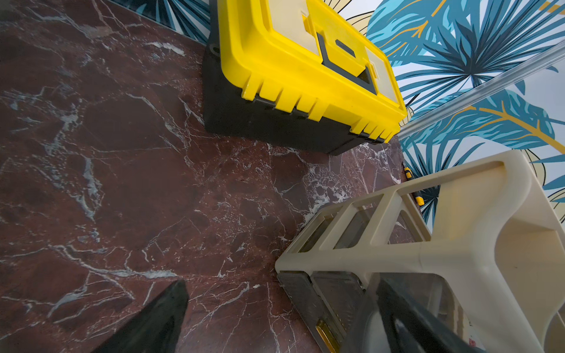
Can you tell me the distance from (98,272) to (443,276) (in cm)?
31.2

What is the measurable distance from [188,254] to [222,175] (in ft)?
0.379

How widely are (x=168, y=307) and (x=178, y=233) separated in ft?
0.645

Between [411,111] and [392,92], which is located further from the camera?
[411,111]

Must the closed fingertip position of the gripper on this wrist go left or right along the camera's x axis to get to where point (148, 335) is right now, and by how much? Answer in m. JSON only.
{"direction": "left", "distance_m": 0.047}

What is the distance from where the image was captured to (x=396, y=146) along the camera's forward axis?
2.536 ft

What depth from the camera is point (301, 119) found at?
0.277m

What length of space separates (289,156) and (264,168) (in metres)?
0.073

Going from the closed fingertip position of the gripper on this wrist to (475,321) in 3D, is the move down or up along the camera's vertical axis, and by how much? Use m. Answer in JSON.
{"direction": "down", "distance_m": 0.047}

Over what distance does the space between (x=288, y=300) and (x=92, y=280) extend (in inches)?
9.78

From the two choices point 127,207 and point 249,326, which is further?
point 249,326

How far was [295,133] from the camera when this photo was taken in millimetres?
350

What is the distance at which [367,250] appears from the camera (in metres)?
0.196

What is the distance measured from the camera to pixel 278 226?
0.346 m

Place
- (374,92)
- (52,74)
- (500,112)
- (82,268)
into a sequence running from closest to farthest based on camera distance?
(82,268) < (52,74) < (374,92) < (500,112)

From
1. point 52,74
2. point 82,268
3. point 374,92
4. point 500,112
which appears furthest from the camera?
point 500,112

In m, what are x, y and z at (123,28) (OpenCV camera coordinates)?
(-0.237, -0.205, 0.295)

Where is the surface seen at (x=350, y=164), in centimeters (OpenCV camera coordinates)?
(18.8, -2.9, 54.3)

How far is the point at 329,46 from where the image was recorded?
0.273 meters

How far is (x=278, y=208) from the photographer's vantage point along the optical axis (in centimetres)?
35.7

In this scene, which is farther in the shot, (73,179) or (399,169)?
(399,169)

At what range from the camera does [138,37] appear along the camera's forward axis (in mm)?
304

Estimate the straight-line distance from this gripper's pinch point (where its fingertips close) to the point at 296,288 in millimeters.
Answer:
210

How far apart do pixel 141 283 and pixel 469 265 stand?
0.299 meters

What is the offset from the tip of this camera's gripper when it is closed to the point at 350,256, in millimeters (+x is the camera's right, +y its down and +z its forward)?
(72, 28, 112)

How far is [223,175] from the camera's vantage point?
0.315 meters

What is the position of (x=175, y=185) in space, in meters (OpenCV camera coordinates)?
(-0.146, 0.013, 0.270)
